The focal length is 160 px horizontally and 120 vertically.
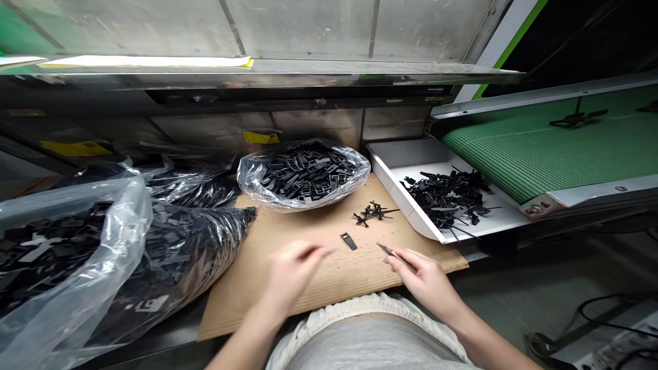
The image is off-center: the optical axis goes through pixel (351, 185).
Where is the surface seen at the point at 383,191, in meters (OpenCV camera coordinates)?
(0.109, 0.029, 0.558)

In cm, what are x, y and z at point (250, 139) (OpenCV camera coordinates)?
(-28.4, -17.0, 46.0)

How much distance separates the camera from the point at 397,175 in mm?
615

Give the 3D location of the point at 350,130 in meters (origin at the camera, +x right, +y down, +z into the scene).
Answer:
(-0.003, -0.255, 0.579)

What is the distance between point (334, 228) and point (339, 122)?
0.415m

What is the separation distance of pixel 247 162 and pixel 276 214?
20.2cm

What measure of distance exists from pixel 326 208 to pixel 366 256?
207 mm

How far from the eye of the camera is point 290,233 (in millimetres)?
429

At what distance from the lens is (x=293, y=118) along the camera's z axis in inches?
18.39

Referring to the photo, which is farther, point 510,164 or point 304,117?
point 304,117

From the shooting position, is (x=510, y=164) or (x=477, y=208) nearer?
(x=510, y=164)

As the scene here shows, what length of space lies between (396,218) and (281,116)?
0.501 meters

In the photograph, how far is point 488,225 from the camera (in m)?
0.408

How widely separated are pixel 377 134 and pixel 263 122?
1.189ft

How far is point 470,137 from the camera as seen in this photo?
1.489ft

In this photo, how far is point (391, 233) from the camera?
0.433 m

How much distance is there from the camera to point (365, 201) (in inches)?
20.71

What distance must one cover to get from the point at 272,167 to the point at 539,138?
2.254 ft

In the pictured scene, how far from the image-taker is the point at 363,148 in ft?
1.995

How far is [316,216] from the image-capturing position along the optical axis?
18.65 inches
